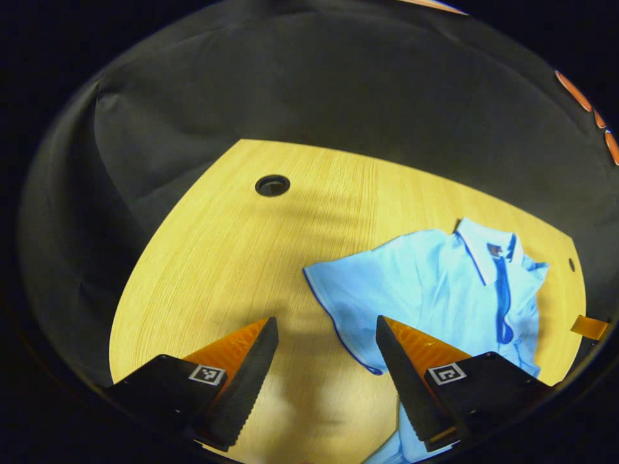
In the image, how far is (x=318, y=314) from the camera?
21.4 centimetres

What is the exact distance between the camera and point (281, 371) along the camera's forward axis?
0.173m

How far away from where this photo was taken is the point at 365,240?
0.904ft

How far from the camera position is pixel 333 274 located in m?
0.235

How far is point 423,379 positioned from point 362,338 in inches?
5.58

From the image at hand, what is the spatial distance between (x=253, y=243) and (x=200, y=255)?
0.263 feet

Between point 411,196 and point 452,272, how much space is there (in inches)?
6.79

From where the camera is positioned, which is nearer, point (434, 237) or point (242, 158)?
point (434, 237)

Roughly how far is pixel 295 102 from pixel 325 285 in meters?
0.322

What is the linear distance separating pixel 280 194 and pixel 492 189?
42.5 centimetres

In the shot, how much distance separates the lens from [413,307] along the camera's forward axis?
200 mm

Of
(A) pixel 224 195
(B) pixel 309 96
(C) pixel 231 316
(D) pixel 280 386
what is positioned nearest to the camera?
(D) pixel 280 386

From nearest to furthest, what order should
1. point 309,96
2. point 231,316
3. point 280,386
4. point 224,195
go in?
point 280,386 → point 231,316 → point 309,96 → point 224,195

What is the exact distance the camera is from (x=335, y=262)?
245mm

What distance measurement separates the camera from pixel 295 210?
11.96 inches

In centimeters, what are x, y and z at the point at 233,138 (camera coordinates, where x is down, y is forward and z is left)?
(-22.9, 38.2, 16.8)

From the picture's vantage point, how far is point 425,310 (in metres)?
0.194

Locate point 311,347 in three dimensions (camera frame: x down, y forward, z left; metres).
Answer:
(0.142, 0.192, 0.001)

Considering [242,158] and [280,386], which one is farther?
[242,158]

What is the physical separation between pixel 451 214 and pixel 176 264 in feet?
1.446

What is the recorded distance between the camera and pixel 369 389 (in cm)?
15.5

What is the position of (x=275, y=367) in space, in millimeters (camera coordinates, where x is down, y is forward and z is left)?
(166, 176, 42)

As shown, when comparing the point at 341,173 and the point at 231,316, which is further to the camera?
the point at 341,173
